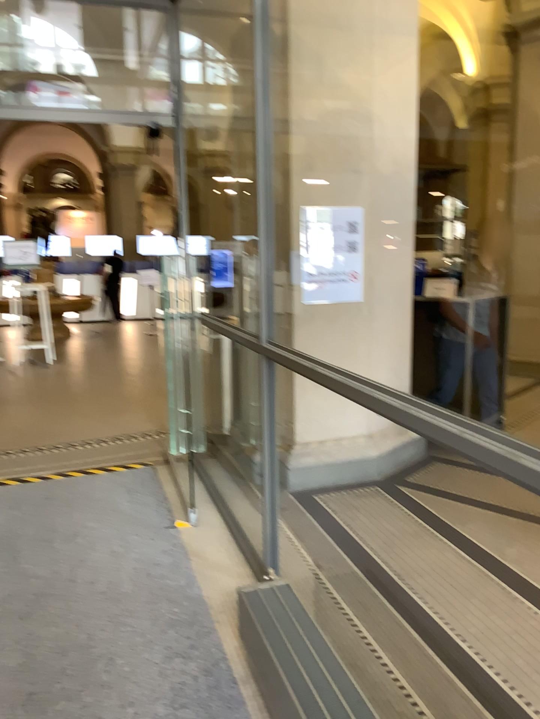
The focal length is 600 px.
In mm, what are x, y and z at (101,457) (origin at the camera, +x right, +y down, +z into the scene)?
(-1293, 765, 4551)

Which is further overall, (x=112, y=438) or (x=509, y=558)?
(x=112, y=438)

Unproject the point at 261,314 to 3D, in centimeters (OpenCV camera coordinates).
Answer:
(-4, -19, 260)

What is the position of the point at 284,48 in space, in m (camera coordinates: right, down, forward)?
(0.08, -1.91, 3.69)

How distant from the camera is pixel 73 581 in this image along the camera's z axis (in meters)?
2.82

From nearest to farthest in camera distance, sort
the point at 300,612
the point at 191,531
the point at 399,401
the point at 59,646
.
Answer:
the point at 399,401
the point at 300,612
the point at 59,646
the point at 191,531

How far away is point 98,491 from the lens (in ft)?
12.8

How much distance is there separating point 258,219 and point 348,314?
93cm

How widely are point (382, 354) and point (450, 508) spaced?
1179mm

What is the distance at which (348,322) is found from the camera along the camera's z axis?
3.98m

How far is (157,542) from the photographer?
3193 millimetres

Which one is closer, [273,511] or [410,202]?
[273,511]

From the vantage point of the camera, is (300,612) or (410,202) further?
(410,202)

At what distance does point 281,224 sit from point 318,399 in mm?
1175

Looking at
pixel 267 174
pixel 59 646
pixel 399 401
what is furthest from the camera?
pixel 267 174

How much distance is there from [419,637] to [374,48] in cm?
337

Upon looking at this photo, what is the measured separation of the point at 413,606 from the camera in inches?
94.3

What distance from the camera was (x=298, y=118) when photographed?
3.70 m

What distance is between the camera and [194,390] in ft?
11.5

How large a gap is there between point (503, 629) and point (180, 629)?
1.32 metres

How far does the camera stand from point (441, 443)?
127 centimetres

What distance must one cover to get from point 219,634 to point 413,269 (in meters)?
3.03

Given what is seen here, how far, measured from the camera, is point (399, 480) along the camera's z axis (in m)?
4.07
